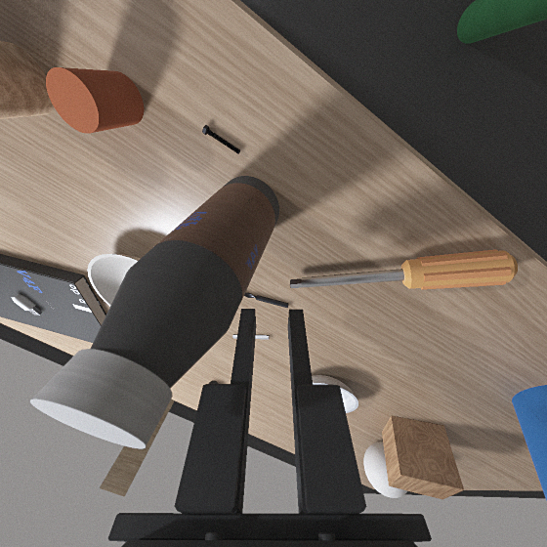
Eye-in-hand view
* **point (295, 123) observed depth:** 0.127 metres.
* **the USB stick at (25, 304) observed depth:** 0.294 metres.
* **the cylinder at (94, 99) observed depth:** 0.109 metres.
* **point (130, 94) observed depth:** 0.127 metres.
